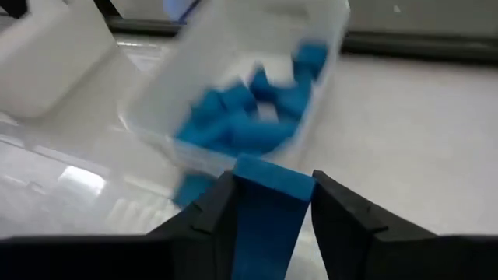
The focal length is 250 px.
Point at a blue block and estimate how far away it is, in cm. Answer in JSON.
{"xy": [237, 97], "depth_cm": 25.2}
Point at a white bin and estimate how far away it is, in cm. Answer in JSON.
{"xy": [243, 32], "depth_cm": 30.9}
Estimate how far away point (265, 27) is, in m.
0.292
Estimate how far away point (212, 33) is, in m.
0.285
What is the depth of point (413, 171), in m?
0.212
